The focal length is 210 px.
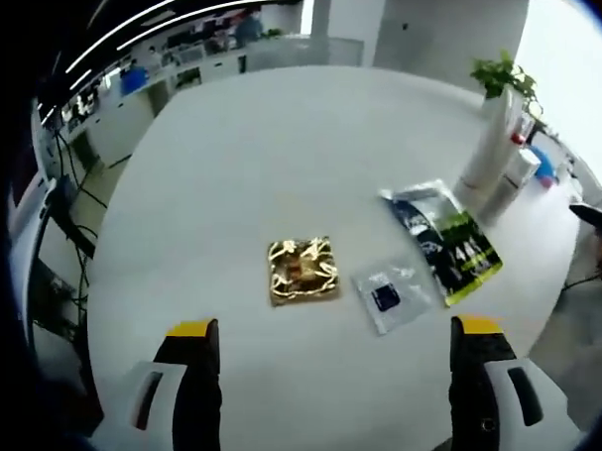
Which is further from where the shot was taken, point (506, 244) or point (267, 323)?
point (506, 244)

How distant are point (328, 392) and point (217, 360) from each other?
0.331 ft

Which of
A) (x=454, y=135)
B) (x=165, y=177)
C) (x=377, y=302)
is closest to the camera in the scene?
(x=377, y=302)

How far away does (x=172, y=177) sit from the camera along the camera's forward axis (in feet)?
0.95

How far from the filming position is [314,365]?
0.14 meters

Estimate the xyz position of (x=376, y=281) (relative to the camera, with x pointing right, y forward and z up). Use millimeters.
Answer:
(69, 181, -52)

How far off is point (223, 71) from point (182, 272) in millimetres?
2132

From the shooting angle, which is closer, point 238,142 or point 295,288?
point 295,288

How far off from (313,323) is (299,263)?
59mm

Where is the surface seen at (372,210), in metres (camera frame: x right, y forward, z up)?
(0.082, 0.232, 0.017)

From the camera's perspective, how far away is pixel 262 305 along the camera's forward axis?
17.4cm

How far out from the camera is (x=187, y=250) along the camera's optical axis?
0.689 ft

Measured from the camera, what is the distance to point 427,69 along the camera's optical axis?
5.841 feet

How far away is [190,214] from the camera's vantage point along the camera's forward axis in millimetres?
240

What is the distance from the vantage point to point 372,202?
23.9cm

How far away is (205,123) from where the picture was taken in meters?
0.40

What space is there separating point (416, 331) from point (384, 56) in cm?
353.9

